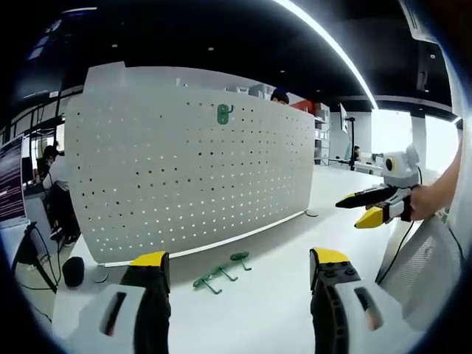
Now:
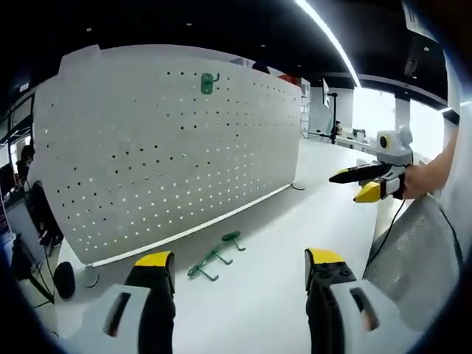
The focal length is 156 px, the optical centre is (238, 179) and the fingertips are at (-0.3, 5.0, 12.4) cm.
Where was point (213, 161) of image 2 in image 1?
[227, 186]
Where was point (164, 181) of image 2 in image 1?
[181, 200]
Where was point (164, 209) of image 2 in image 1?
[179, 225]
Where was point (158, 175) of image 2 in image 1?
[177, 194]
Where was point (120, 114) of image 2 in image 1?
[144, 136]
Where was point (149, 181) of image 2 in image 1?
[168, 198]
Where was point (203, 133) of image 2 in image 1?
[219, 159]
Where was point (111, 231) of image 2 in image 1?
[128, 237]
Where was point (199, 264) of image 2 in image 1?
[205, 278]
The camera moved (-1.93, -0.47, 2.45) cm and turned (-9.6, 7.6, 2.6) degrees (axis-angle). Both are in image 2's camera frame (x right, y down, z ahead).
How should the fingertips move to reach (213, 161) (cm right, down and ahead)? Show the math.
In image 1: (227, 186)
Lens distortion: small
Without the rotation = (227, 186) rotated by (9.6, -7.6, -2.6) degrees = (205, 161)
Shift in x = 205 - 213 = -8 px, too small to triangulate
Depth by eye ~ 32.3 cm
Right of the camera = (x - centre x) * depth / focal length = (213 - 238) * 32.3 / 156 = -5.2 cm
Down from the camera = (y - centre y) * depth / focal length = (161 - 179) * 32.3 / 156 = -3.7 cm
Offset = (right, down, depth) - fingertips = (-5.2, -3.7, 32.3) - (-0.3, 5.0, 12.4) = (-4.9, -8.7, 19.9) cm
Between the fingers? no
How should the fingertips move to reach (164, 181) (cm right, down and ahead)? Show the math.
In image 1: (181, 200)
Lens distortion: small
Without the rotation = (181, 200) rotated by (9.6, -7.6, -2.6) degrees = (157, 177)
Shift in x = 157 - 164 = -7 px, too small to triangulate
Depth by eye ~ 26.3 cm
Right of the camera ~ -13.6 cm
Down from the camera ~ 0.2 cm
Offset = (right, down, depth) - fingertips = (-13.6, 0.2, 26.3) - (-0.3, 5.0, 12.4) = (-13.3, -4.8, 13.9) cm
Between the fingers? no
